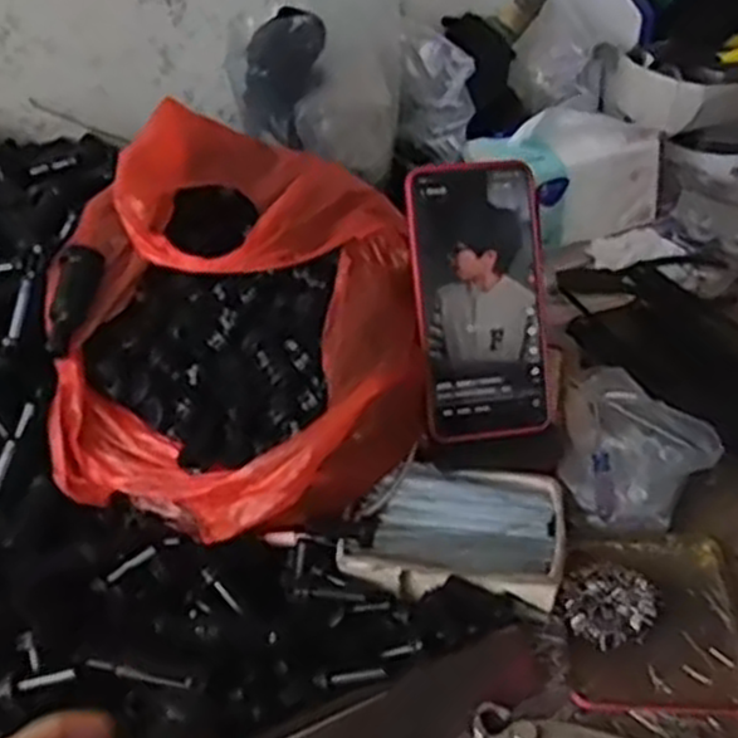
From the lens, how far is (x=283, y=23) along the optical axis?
682 mm

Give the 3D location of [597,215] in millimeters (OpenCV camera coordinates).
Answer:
(197, -131, 802)

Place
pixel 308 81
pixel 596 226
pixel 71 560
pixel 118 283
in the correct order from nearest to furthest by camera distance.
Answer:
pixel 71 560
pixel 118 283
pixel 308 81
pixel 596 226

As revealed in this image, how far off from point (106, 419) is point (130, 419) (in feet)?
0.042

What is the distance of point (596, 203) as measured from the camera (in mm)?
795

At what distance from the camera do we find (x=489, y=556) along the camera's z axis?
54.5 cm

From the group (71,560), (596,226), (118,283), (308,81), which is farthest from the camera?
(596,226)

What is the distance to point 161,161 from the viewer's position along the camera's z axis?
580mm

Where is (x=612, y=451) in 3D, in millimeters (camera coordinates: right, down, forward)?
(157, 53, 601)

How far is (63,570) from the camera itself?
0.494m

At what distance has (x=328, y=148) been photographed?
2.468ft

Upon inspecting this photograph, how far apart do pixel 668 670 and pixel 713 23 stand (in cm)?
65.0

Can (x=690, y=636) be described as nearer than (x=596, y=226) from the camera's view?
Yes

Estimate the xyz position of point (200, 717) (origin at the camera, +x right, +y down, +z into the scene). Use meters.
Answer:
(-0.083, 0.173, 0.477)

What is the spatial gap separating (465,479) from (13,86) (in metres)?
0.469

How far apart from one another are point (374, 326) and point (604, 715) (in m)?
0.245

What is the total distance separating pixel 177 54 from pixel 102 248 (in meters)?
0.292

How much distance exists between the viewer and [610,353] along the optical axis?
71.7cm

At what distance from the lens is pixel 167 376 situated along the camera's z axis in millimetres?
554

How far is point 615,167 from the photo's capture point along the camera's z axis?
785 mm

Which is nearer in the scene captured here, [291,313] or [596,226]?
[291,313]

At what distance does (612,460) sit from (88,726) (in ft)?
1.227

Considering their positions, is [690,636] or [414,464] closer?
[690,636]
